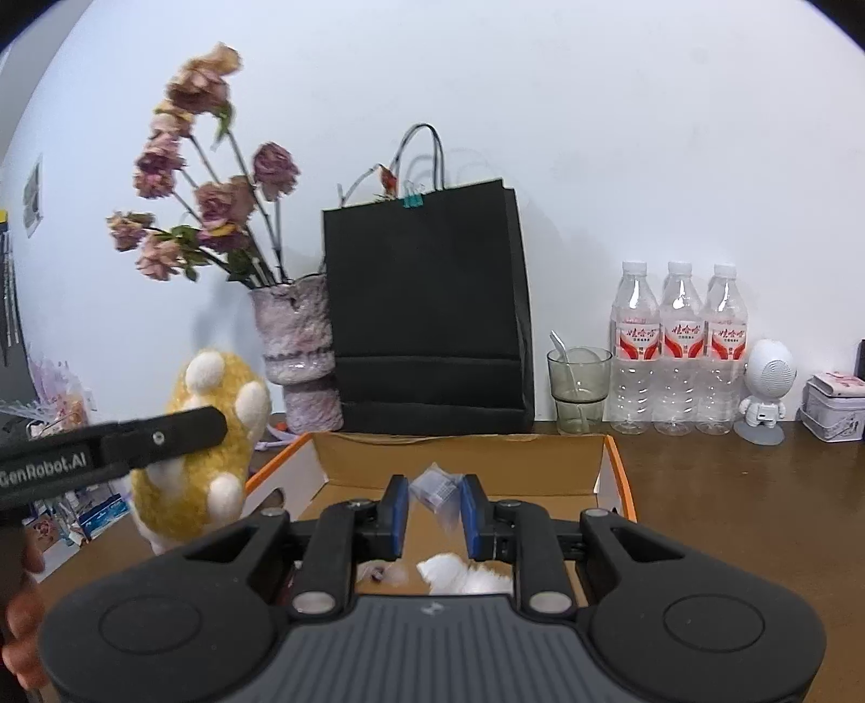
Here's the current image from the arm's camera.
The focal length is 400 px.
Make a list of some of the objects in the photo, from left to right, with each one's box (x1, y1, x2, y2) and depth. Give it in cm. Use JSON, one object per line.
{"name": "dried pink flower", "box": [107, 211, 154, 251], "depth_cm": 46.4}
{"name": "dried pink flower", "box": [134, 132, 185, 199], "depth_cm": 41.5}
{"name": "dried pink flower", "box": [137, 234, 181, 281], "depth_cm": 43.3}
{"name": "dried pink flower", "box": [151, 100, 195, 138], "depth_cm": 35.6}
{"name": "dried pink flower", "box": [195, 176, 255, 231], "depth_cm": 39.4}
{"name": "dried pink flower", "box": [198, 223, 250, 254], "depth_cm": 42.5}
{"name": "orange cardboard box", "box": [244, 433, 636, 594], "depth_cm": 37.9}
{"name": "dried pink flower", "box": [253, 142, 300, 202], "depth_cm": 39.1}
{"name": "black paper bag", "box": [323, 180, 534, 435], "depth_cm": 46.8}
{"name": "glass cup", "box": [547, 347, 612, 434], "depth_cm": 47.0}
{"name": "clear plastic bottle", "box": [609, 262, 660, 434], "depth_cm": 43.9}
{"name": "clear plastic bottle", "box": [653, 262, 704, 436], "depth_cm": 45.5}
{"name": "clear plastic bottle", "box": [696, 264, 748, 435], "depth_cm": 39.6}
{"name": "white robot figurine", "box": [734, 339, 796, 445], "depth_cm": 37.3}

